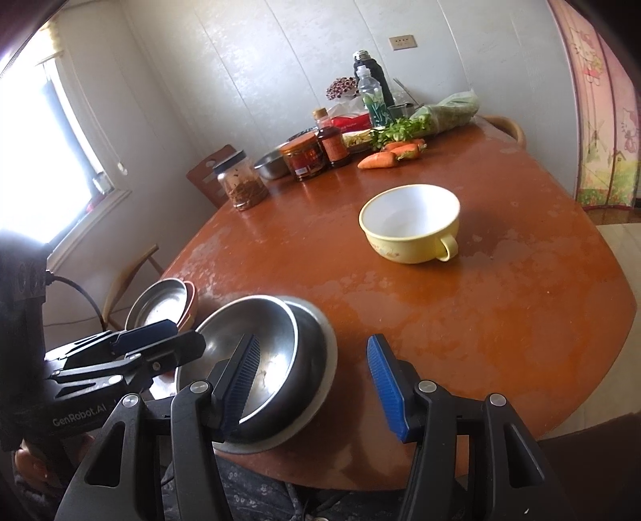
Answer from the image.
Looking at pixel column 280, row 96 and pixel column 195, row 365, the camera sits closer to pixel column 195, row 365.
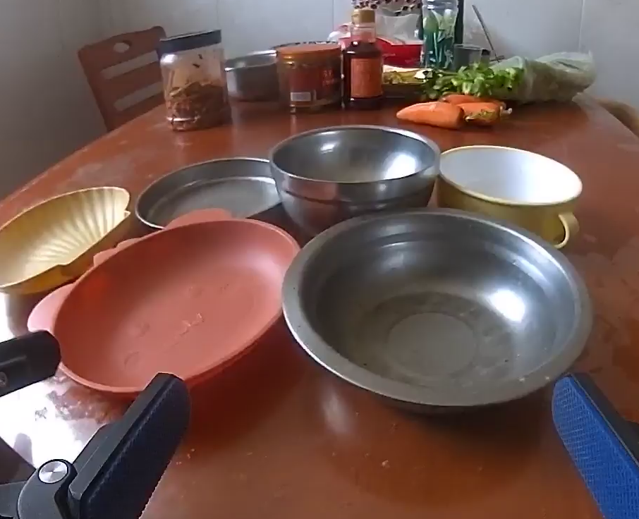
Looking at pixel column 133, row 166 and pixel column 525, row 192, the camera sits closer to pixel column 525, row 192.
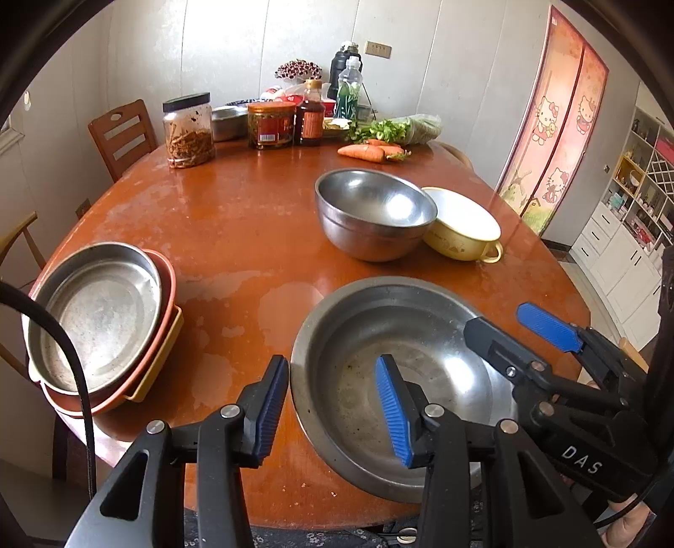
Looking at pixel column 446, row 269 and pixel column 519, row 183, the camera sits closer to pixel column 446, row 269.
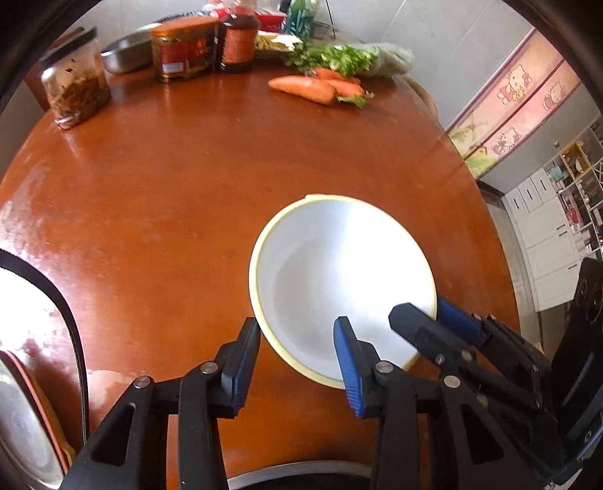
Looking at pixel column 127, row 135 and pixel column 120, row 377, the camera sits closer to pixel column 120, row 377.
